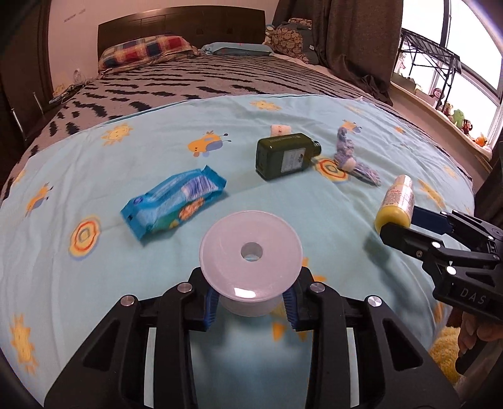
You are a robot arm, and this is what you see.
How far does the white plastic spool at [250, 249] sit from the blue wet-wipe packet at [173, 201]? [millimetres] Return JSON.
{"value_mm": 95}
What distance separates the plaid pillow at [147, 52] from the blue-and-white knotted rag at [347, 157]? [millimetres] Return JSON.
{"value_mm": 1337}
